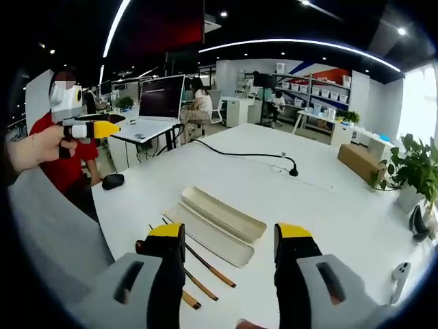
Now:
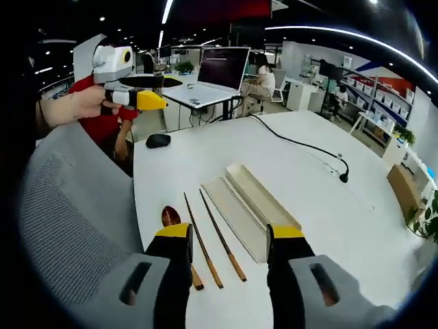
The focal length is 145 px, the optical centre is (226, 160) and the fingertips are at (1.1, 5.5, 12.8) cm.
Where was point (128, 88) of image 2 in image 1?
[84, 121]
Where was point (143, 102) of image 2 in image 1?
[100, 131]
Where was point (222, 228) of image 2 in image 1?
[193, 246]
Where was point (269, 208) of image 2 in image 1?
[231, 218]
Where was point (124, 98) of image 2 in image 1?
[82, 130]
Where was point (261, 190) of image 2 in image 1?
[219, 204]
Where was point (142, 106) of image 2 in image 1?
[99, 135]
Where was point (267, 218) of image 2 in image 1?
[233, 227]
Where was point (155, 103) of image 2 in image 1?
[110, 130]
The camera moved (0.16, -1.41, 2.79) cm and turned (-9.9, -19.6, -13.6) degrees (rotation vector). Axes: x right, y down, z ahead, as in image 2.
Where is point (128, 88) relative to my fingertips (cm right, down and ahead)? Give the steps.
Match in image 1: (84, 121)
Lens distortion: too large to triangulate
Depth ≈ 17.1 cm
Right of the camera ≈ -15.6 cm
Down from the camera ≈ -11.6 cm
From the fingertips = (right, down, depth) - fingertips = (-15.6, -11.6, 17.1) - (1.1, 5.5, 12.8) = (-16.7, -17.1, 4.3) cm
Between the fingers? no
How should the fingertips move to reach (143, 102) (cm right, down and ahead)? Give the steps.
Match in image 1: (100, 131)
Lens distortion: too large to triangulate
Depth ≈ 17.6 cm
Right of the camera ≈ -12.2 cm
Down from the camera ≈ -8.6 cm
From the fingertips = (right, down, depth) - fingertips = (-12.2, -8.6, 17.6) - (1.1, 5.5, 12.8) = (-13.3, -14.1, 4.8) cm
Between the fingers? no
